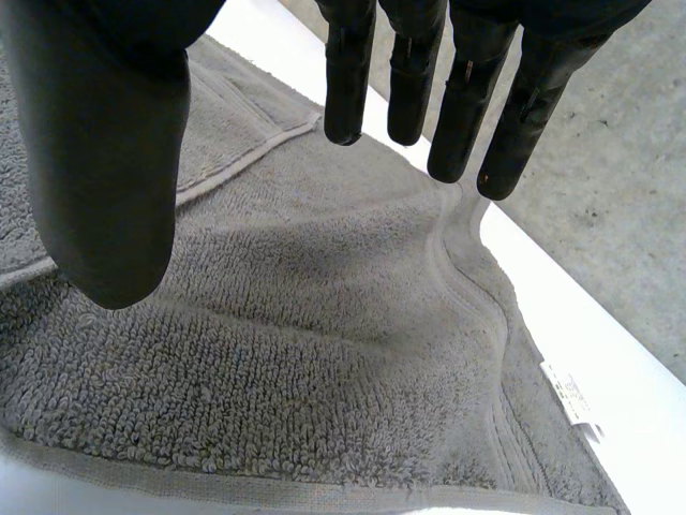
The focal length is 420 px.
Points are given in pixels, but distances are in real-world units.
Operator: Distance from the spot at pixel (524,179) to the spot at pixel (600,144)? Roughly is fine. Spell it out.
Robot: ten centimetres
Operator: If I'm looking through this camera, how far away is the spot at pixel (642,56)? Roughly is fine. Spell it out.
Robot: fifty centimetres
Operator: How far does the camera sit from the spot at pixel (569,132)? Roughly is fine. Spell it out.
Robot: fifty-six centimetres
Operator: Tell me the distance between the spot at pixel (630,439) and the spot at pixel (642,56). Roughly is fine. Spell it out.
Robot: forty-five centimetres
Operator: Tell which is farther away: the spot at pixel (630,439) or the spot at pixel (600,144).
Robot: the spot at pixel (600,144)
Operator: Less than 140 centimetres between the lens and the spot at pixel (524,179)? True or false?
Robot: true
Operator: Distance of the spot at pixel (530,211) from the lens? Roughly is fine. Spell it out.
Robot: sixty centimetres
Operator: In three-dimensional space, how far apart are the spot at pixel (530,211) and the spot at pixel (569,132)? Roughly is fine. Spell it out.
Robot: twelve centimetres
